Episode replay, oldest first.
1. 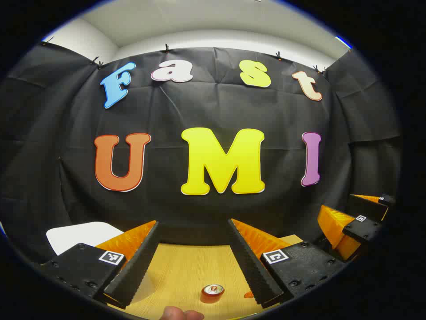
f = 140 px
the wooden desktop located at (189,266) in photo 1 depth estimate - 39 centimetres
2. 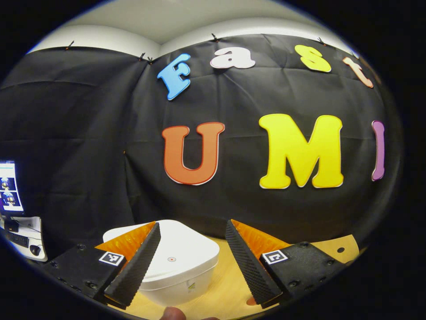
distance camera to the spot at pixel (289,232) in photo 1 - 55 centimetres
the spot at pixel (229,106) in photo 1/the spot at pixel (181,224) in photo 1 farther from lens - the spot at pixel (229,106) in photo 1
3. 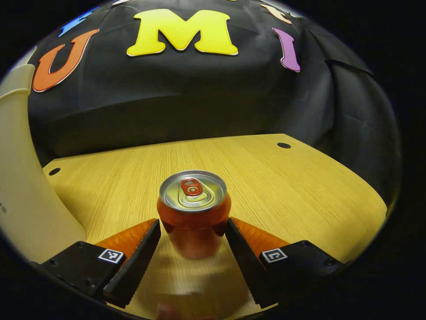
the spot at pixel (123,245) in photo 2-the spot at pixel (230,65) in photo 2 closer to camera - the spot at pixel (123,245) in photo 2
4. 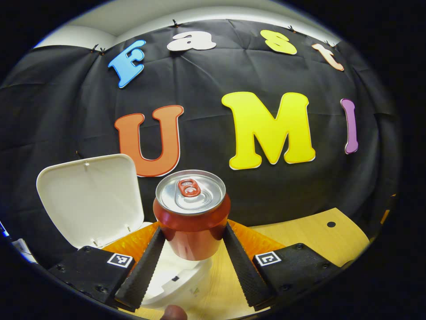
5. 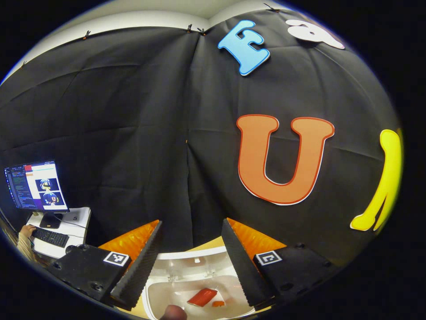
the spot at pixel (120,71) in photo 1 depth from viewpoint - 55 centimetres
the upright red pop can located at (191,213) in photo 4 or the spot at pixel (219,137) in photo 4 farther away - the spot at pixel (219,137) in photo 4
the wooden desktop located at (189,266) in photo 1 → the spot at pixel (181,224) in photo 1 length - 21 centimetres
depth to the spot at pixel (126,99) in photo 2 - 66 centimetres
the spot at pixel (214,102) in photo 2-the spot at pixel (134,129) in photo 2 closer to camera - the spot at pixel (214,102) in photo 2
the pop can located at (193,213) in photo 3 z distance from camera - 9 centimetres
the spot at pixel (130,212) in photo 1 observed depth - 48 centimetres
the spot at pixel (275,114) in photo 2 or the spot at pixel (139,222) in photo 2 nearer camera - the spot at pixel (275,114) in photo 2
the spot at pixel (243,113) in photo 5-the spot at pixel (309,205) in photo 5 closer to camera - the spot at pixel (309,205) in photo 5
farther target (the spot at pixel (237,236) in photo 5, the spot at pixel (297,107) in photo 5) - the spot at pixel (297,107) in photo 5
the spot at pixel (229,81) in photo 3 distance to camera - 37 centimetres
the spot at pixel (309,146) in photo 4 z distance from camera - 43 centimetres
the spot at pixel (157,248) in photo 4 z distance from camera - 9 centimetres
